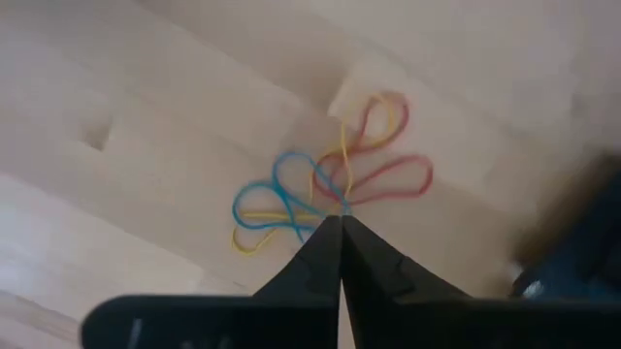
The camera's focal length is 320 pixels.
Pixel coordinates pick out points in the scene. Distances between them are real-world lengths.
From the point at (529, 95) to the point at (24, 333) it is 0.411 m.
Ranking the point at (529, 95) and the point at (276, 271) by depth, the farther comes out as the point at (276, 271).
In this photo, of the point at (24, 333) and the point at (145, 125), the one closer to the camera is the point at (145, 125).
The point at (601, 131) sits 0.198 m from the camera.
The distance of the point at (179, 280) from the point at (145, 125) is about 0.117 m.
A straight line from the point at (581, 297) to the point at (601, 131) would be 0.109 m long.
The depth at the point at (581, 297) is 0.207 m.
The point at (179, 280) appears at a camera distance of 0.236 m.
